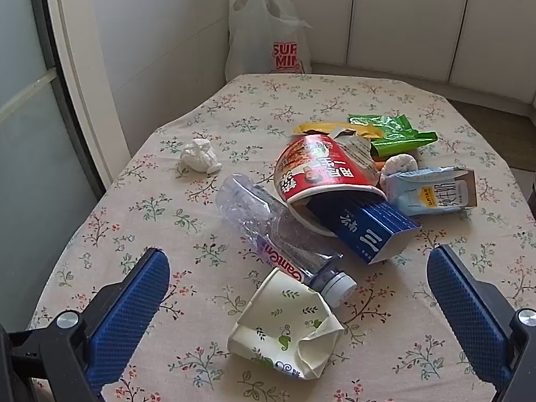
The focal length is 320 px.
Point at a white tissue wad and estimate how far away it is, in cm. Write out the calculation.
Position in the image: (199, 156)
Endpoints: (198, 171), (207, 139)
Size in the image = √((207 − 198)² + (171 − 139)²) = 33 px
Actual size ≈ 4.5 cm
Depth = focal length × actual size / size in the image = 320 × 4.5 / 33 = 43.6 cm
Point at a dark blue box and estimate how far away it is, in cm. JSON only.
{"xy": [371, 232], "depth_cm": 30.2}
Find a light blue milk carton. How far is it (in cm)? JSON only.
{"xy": [433, 190], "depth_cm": 37.7}
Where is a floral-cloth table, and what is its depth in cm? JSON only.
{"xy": [158, 214], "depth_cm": 37.5}
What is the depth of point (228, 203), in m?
0.34
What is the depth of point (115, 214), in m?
0.36
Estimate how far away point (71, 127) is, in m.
0.34
